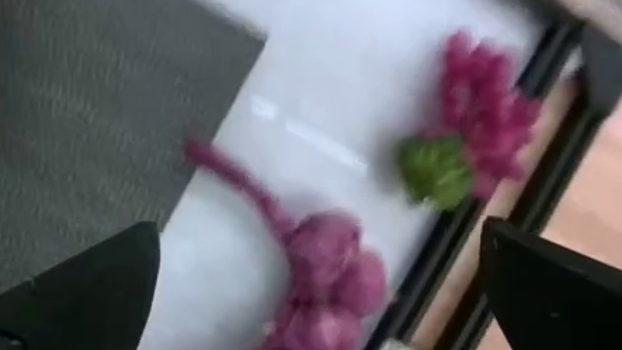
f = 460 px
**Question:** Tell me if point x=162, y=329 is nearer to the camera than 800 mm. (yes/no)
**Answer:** Yes

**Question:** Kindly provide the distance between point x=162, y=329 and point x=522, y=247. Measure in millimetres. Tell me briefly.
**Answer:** distance from point x=162, y=329 to point x=522, y=247 is roughly 305 mm

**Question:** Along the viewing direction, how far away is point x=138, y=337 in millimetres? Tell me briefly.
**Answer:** The camera depth at point x=138, y=337 is 93 mm.

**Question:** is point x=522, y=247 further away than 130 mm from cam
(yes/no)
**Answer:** No

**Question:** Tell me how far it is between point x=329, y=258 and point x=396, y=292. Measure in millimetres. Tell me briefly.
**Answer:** Point x=329, y=258 and point x=396, y=292 are 97 mm apart.

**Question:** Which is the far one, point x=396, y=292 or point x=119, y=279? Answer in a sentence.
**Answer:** Of point x=396, y=292 and point x=119, y=279, the more remote from the camera is point x=396, y=292.

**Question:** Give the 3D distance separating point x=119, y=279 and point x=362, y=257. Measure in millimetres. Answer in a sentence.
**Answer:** Measured in 3D, the distance from point x=119, y=279 to point x=362, y=257 is 251 mm.

